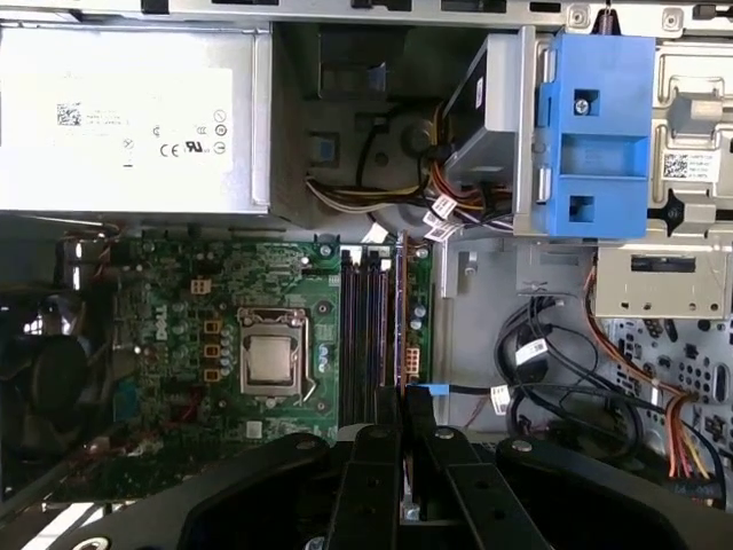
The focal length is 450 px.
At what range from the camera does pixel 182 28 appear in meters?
0.189

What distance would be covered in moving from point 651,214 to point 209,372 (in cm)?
29.9

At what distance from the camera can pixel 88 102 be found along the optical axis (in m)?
0.191

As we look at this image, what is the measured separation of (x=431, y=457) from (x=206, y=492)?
0.050 metres

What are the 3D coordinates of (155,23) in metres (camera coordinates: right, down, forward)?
(-0.089, -0.107, 0.188)

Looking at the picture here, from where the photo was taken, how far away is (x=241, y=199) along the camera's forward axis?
19.5 cm

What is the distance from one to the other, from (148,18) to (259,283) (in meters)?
0.191

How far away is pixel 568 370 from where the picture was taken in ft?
1.166

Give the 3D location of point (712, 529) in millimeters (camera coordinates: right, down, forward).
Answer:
(57, 41, 74)

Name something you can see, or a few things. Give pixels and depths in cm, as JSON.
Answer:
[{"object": "motherboard", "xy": [230, 298], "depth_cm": 34.0}, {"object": "power supply", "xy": [125, 119], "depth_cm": 19.2}, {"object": "fan", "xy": [52, 379], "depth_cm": 23.8}]

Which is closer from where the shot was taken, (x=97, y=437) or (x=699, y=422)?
(x=699, y=422)

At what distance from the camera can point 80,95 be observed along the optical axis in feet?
0.627

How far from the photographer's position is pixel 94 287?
0.889 feet

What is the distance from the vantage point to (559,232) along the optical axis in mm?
186

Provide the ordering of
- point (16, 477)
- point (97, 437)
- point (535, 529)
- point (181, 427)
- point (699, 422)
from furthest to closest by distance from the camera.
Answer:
point (181, 427), point (97, 437), point (699, 422), point (16, 477), point (535, 529)

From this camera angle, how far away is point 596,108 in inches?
7.29

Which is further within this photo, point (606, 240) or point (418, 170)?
point (418, 170)

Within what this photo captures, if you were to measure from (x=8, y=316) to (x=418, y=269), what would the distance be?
0.246 metres
